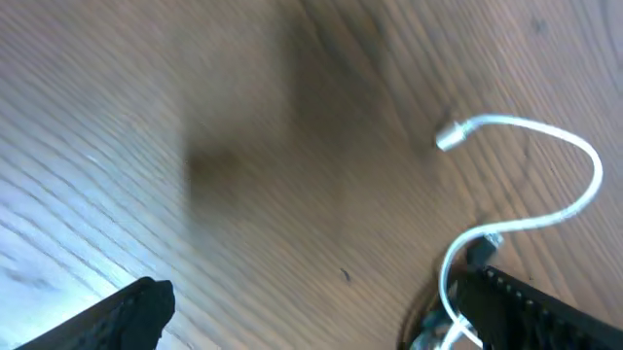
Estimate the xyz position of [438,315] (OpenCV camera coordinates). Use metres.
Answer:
(0.091, 0.103, 0.231)

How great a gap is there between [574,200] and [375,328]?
8.70 inches

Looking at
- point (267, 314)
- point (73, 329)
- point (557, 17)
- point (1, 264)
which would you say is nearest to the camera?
point (73, 329)

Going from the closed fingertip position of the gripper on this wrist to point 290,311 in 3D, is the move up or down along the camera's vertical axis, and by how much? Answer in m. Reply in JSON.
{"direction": "down", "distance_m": 0.048}

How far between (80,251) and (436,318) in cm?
22.8

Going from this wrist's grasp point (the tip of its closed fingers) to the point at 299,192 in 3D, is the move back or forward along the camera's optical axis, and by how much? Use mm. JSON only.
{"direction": "forward", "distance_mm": 90}

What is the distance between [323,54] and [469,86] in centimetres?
11.4

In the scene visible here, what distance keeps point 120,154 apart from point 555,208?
0.330 meters

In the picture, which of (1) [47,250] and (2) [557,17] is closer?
(1) [47,250]

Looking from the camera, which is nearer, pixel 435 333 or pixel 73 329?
pixel 73 329

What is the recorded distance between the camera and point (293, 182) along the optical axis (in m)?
0.184

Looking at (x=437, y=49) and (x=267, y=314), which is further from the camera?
(x=437, y=49)

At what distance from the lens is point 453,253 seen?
0.234 meters

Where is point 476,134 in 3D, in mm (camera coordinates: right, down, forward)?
(120, -30, 232)

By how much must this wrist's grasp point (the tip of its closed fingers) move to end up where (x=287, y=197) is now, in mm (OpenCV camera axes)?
(-15, -21, 88)

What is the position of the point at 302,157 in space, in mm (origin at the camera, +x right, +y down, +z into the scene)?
(-7, -11, 185)

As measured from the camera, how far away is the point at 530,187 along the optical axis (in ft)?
0.848

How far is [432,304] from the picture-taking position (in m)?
0.231

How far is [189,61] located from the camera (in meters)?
0.158

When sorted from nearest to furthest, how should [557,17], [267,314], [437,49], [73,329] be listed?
[73,329]
[267,314]
[437,49]
[557,17]

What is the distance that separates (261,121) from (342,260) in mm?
99

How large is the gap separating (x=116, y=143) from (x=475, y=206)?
0.237 meters

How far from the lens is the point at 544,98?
0.256 m

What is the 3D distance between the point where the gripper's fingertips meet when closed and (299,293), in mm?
103

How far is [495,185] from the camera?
0.800ft

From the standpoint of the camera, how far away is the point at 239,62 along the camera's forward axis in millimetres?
167

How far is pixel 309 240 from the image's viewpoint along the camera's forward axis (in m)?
0.191
